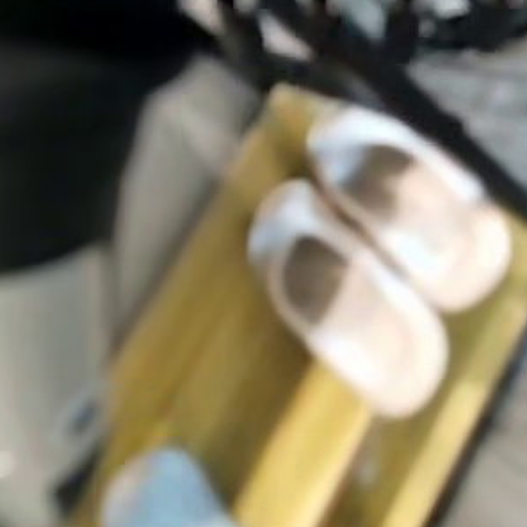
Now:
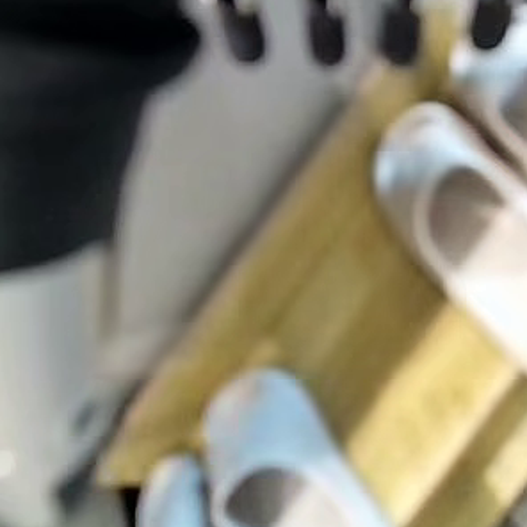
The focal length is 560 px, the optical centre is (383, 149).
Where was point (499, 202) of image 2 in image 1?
[343, 262]
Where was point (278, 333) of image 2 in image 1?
[170, 414]
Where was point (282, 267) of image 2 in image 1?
[170, 351]
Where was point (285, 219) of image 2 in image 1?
[170, 304]
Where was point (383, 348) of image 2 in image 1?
[263, 412]
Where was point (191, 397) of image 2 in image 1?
hidden
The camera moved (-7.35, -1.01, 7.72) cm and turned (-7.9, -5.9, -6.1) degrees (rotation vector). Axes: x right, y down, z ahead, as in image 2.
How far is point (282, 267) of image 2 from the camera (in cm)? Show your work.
Match in image 1: (170, 351)
Lens distortion: small
Without the rotation = (170, 351) rotated by (7.9, 5.9, 6.1) degrees = (225, 243)
Parallax in x = 225 - 282 = -57 px
Pixels from centre = 225 - 383 = -158 px
Depth = (focal length * move right - pixels from centre * move ahead) / parallax = (560 * (-7.35) - (-158) * 7.72) / (-57) = (-4116 - (-1219.76)) / (-57) = -2896.24 / (-57) = 50.8 cm
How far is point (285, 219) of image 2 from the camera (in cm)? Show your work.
Match in image 1: (170, 304)
Lens distortion: small
Without the rotation = (170, 304) rotated by (7.9, 5.9, 6.1) degrees = (228, 201)
Parallax in x = 228 - 285 = -57 px
Pixels from centre = 228 - 383 = -155 px
Depth = (focal length * move right - pixels from centre * move ahead) / parallax = (560 * (-7.35) - (-155) * 7.72) / (-57) = (-4116 - (-1196.6)) / (-57) = -2919.4 / (-57) = 51.2 cm
